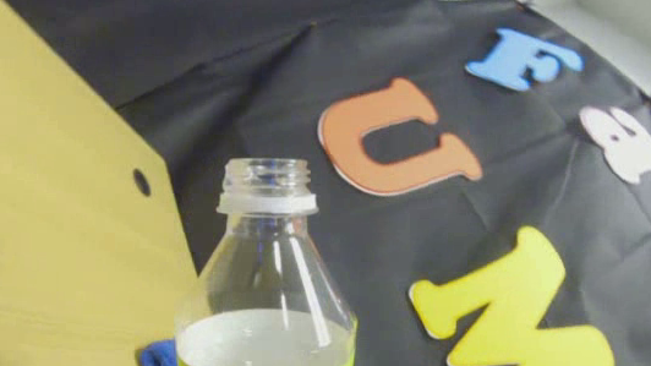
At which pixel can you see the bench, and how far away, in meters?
[26, 273], 0.277 meters

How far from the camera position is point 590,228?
68.0 centimetres

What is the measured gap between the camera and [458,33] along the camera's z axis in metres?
1.14

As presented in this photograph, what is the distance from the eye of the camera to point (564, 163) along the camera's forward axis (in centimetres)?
79.3

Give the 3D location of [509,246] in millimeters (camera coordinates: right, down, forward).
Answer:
(343, 121, 662)

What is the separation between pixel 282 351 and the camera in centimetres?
9.4

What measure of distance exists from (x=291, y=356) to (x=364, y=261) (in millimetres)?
580

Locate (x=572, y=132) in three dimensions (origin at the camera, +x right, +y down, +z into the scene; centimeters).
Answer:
(63.5, -16.6, 86.4)

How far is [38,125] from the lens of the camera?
435 mm

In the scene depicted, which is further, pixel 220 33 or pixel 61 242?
pixel 220 33

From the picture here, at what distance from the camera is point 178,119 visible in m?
0.92

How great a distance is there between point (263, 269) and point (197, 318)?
1.00 inches

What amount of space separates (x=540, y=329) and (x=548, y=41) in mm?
1132

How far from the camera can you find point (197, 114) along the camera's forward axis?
925 mm

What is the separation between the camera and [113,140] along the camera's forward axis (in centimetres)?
66.5

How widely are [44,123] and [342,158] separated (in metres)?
0.56

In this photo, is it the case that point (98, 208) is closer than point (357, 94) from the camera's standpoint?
Yes

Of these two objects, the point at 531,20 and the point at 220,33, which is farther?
the point at 531,20
